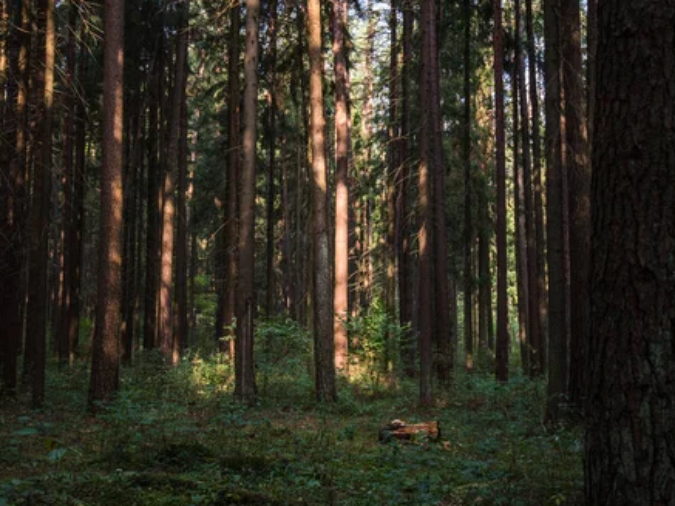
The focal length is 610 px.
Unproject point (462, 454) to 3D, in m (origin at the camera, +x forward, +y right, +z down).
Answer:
(9.78, 2.00, 3.22)

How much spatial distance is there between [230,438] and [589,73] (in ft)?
32.2

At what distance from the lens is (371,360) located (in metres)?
19.9

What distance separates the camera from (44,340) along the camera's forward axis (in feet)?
42.5

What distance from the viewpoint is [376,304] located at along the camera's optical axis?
20.9m

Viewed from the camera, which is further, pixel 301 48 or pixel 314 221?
pixel 301 48

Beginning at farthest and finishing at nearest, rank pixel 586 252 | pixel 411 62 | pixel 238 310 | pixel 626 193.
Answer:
pixel 411 62 → pixel 238 310 → pixel 586 252 → pixel 626 193

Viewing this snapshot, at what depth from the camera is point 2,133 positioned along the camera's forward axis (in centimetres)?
1254

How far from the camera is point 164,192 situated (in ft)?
66.5

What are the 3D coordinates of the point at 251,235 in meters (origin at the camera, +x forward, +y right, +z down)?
(14.60, -2.05, -0.42)

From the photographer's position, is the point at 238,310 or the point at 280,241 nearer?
the point at 238,310

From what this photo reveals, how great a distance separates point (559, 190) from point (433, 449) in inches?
216

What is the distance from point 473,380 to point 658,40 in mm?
16631

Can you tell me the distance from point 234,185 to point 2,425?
8825 mm

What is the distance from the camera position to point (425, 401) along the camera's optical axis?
14413 millimetres

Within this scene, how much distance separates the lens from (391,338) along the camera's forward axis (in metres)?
20.4

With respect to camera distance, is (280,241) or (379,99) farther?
(280,241)

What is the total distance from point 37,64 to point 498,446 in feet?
42.3

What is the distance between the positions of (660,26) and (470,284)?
23078mm

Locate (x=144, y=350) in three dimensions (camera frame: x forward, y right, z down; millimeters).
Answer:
(27088, -8488, 4316)

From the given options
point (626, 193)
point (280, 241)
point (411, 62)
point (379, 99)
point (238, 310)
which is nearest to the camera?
point (626, 193)

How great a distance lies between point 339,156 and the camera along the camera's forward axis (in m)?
20.0

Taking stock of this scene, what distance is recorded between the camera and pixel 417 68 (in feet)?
62.7
